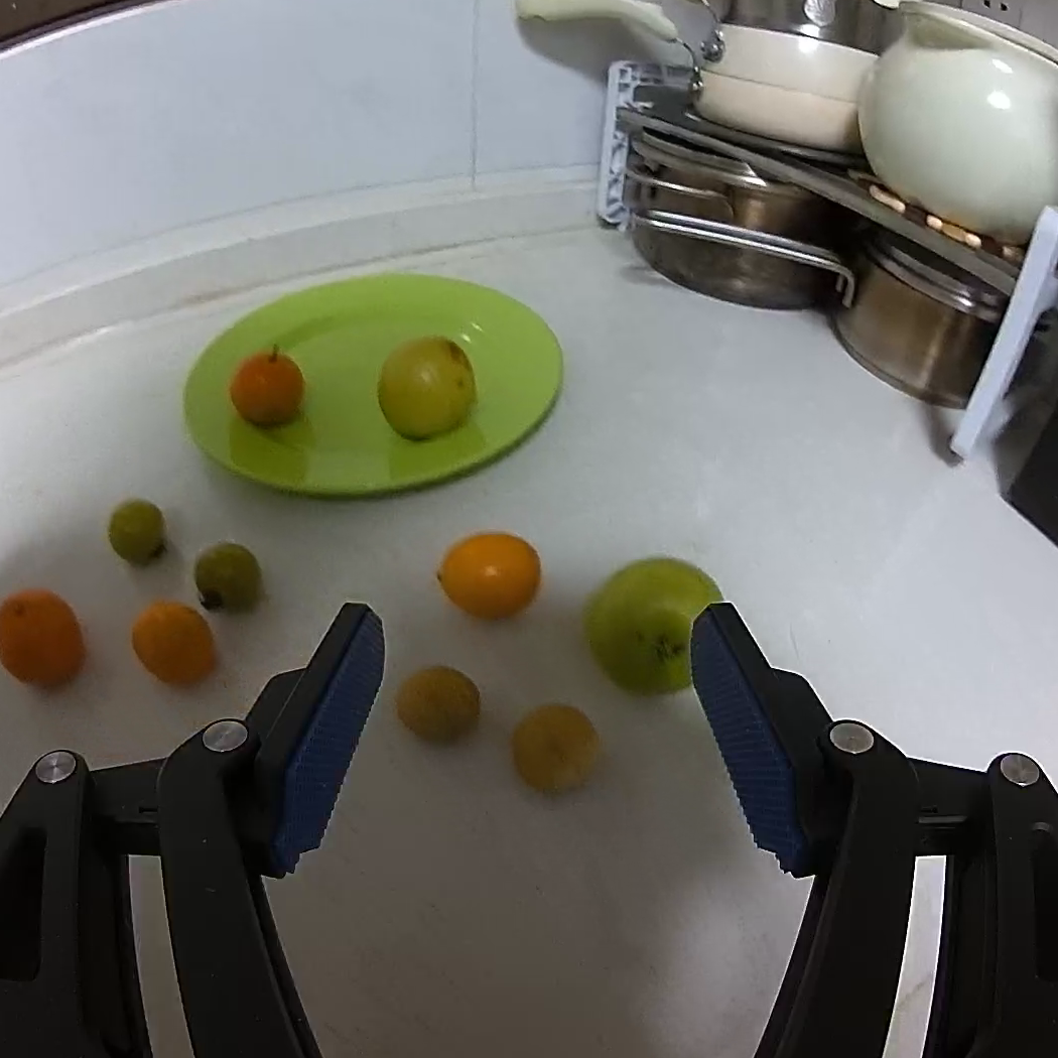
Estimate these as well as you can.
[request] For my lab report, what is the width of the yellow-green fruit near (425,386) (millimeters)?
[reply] roughly 49 mm
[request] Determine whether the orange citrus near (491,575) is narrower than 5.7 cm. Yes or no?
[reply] yes
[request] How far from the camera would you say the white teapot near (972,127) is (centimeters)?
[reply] roughly 23.9 cm
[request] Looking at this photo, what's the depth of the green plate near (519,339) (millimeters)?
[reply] roughly 374 mm
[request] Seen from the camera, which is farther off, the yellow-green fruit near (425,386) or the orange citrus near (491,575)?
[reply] the yellow-green fruit
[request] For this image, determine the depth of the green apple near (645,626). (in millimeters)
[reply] roughly 193 mm
